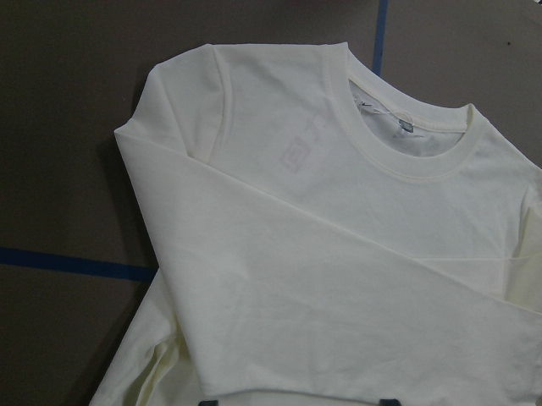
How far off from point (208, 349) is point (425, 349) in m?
0.21

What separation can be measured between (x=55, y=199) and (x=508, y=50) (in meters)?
0.51

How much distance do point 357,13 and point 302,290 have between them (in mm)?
266

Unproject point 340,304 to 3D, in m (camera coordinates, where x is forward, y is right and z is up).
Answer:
(0.333, 0.058, -0.084)

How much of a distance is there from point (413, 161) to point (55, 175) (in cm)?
31.1

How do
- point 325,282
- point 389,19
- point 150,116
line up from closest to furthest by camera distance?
point 150,116
point 325,282
point 389,19

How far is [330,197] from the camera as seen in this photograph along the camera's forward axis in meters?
0.34

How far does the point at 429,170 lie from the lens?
0.40m

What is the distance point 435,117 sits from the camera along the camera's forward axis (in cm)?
40.7

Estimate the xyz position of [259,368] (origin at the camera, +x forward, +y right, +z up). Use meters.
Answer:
(0.298, -0.009, -0.124)

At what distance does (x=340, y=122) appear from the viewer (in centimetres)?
35.7

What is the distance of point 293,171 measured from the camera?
0.33 m

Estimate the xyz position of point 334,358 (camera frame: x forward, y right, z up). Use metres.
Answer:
(0.327, 0.052, -0.127)

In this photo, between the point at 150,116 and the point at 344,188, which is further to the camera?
the point at 344,188

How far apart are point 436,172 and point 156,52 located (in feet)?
0.94

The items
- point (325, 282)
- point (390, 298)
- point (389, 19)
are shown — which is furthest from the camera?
point (389, 19)

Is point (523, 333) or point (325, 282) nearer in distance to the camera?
point (325, 282)

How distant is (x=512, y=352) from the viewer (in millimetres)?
411

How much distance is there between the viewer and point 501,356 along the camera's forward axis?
0.40 m

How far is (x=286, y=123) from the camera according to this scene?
0.33 m

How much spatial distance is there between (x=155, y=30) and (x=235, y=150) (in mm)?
108

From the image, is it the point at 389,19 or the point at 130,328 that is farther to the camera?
the point at 389,19

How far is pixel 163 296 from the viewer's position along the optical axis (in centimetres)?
26.9
